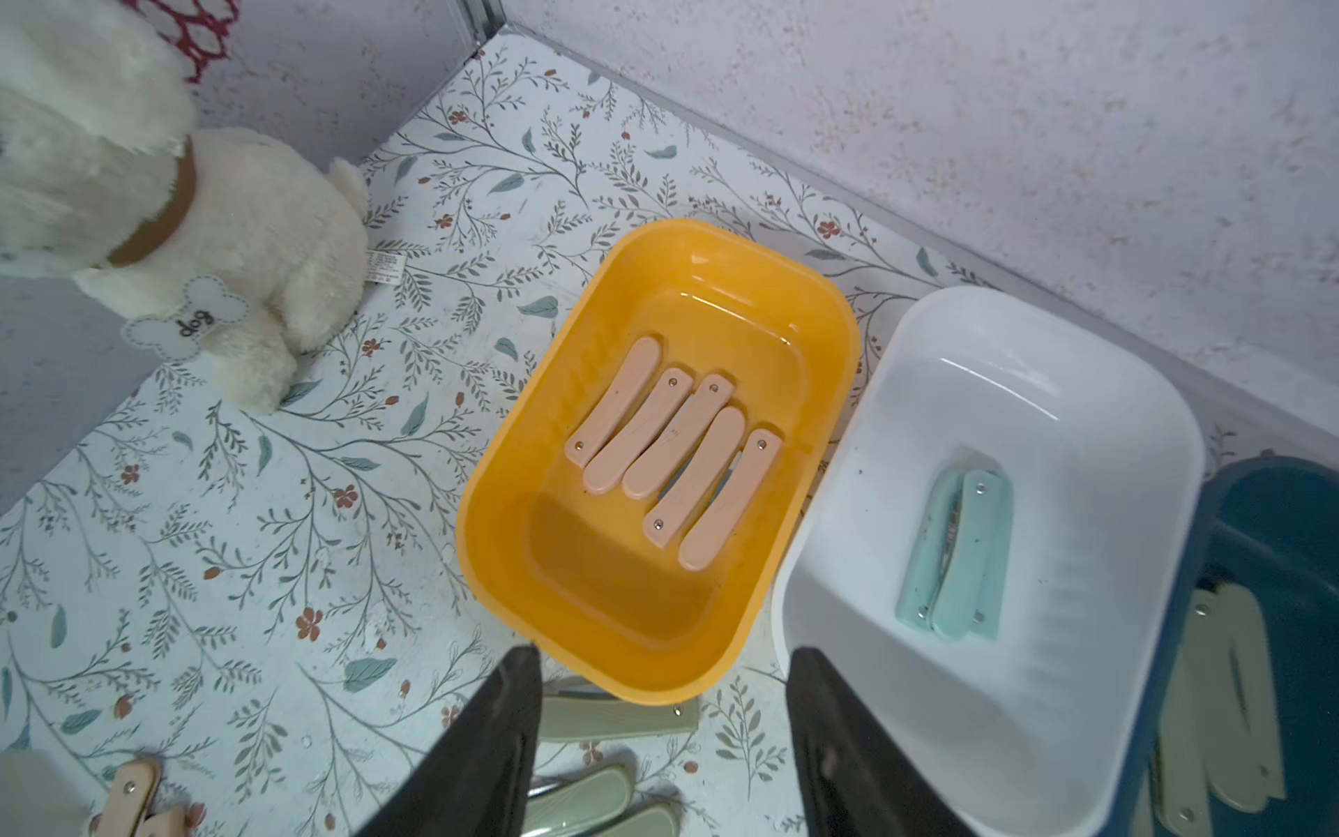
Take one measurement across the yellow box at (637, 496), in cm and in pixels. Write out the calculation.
True size ≈ 24.9 cm
Endpoints: (559, 661), (758, 245)
Size in pixels = √((758 − 559)² + (661 − 245)²) = 461 px
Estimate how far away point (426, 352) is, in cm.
35.9
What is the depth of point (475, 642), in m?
0.296
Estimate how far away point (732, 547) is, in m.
0.300
